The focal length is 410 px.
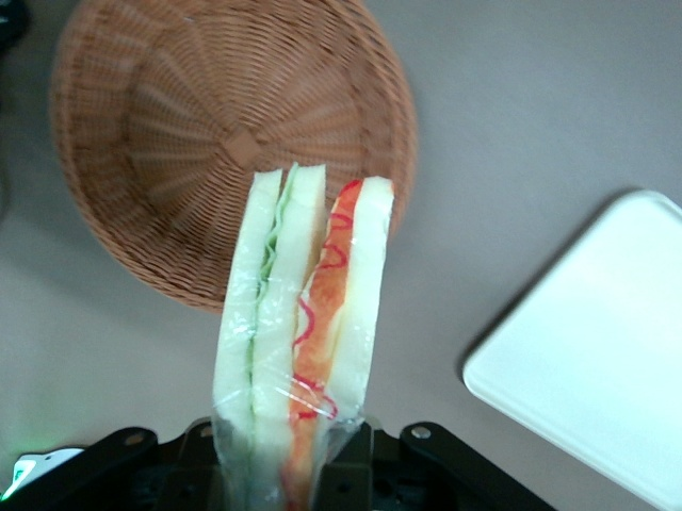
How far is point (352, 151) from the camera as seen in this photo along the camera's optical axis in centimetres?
36.5

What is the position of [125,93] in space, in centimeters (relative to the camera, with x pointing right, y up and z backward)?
(-19.0, 14.6, -35.6)

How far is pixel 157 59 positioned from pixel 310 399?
349mm

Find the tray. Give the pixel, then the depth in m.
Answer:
[596,363], 0.444 m

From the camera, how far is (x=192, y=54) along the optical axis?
1.133 feet

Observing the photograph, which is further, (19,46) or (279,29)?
(19,46)

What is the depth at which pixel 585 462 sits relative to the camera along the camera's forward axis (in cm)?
49.5

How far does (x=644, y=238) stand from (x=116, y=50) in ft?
1.625

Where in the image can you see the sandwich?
(299, 341)

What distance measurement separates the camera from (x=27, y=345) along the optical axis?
1.571ft

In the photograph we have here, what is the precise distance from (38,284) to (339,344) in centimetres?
46.9

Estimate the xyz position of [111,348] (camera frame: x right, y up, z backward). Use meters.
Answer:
(-0.269, -0.101, -0.475)

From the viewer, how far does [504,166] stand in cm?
37.7

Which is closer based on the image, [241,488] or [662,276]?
[241,488]

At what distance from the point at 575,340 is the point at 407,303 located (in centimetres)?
18.3

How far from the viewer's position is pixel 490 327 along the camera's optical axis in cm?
43.7

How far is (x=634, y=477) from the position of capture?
1.636 feet

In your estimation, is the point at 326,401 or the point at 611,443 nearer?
the point at 326,401

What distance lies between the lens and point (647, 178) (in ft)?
1.225
